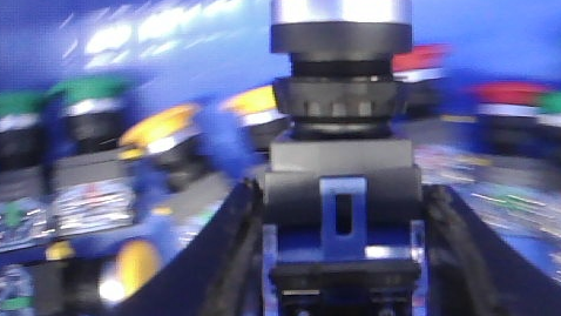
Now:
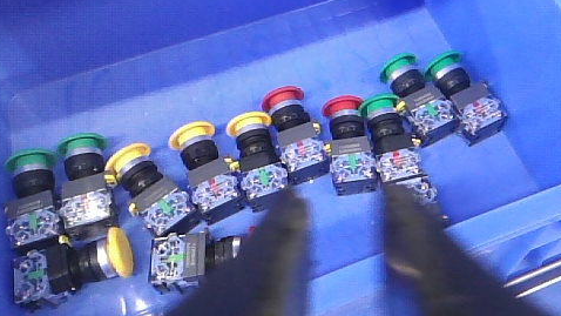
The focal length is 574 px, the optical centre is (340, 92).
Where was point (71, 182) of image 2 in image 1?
[71, 160]
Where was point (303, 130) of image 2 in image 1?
[437, 129]
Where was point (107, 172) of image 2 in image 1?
[128, 146]
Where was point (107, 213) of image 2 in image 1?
[124, 215]
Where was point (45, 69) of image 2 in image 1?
out of view
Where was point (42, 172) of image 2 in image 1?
[29, 132]
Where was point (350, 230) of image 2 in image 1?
hidden
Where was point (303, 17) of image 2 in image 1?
out of view
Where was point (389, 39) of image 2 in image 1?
out of view
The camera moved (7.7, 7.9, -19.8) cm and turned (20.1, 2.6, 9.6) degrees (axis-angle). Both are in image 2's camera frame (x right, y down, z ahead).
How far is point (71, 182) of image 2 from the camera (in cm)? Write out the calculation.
Match in image 1: (71, 160)
Lens distortion: small
With the camera's turn undone = (71, 160) rotated by (-20.1, -2.6, -9.6) degrees = (37, 443)
Shift in y = 443 - 182 = 261 px
Pixels from centre = 443 - 92 = 351 px
Depth = (focal length * move down - pixels from centre * move ahead) / shift = (574 * 7.9 - 351 * (-19.8)) / 261 = (4534.6 - (-6949.8)) / 261 = 11484.4 / 261 = 44.0 cm
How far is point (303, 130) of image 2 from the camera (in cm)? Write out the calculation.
Match in image 1: (437, 129)
Lens distortion: small
With the camera's turn undone = (437, 129) rotated by (-20.1, -2.6, -9.6) degrees = (440, 326)
Shift in y = 326 - 130 = 196 px
Pixels from centre = 326 - 92 = 234 px
Depth = (focal length * move down - pixels from centre * move ahead) / shift = (574 * 7.9 - 234 * (-19.8)) / 196 = (4534.6 - (-4633.2)) / 196 = 9167.8 / 196 = 46.8 cm
